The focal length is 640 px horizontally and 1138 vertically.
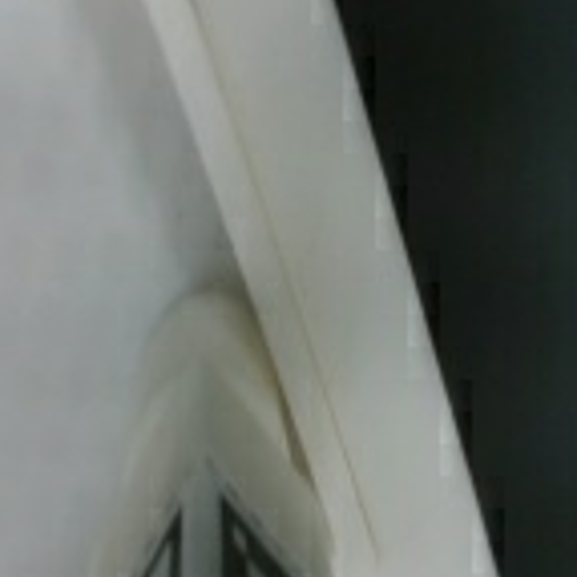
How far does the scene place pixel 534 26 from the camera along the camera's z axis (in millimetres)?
145

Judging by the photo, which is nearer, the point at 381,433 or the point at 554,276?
the point at 381,433

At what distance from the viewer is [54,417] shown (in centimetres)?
14.4

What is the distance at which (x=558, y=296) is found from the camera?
0.517 ft

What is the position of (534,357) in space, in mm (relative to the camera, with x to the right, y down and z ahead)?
(61, 10, 159)

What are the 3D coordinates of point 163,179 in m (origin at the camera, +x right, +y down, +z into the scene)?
(-0.027, -0.013, 0.138)

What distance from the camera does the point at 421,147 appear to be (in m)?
0.15

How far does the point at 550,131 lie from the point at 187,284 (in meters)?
0.09

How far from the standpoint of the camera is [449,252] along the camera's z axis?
15.2 cm

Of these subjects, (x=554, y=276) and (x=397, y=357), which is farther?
(x=554, y=276)

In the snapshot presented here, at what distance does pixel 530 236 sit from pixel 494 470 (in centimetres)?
3.5

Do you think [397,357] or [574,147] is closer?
[397,357]

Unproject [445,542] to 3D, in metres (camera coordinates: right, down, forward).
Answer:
(0.033, 0.030, 0.132)

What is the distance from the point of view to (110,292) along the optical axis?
5.56 inches

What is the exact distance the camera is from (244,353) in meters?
0.13

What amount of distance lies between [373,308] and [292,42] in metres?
0.03

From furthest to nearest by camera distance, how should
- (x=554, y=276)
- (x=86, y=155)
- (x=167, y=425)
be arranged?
(x=554, y=276), (x=86, y=155), (x=167, y=425)

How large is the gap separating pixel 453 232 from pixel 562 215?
0.03 m

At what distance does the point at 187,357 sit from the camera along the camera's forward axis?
0.13m

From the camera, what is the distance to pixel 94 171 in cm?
13.6

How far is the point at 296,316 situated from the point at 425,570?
0.04 m

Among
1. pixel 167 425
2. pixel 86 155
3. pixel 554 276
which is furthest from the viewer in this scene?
pixel 554 276

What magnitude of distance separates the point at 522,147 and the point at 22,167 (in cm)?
11.1
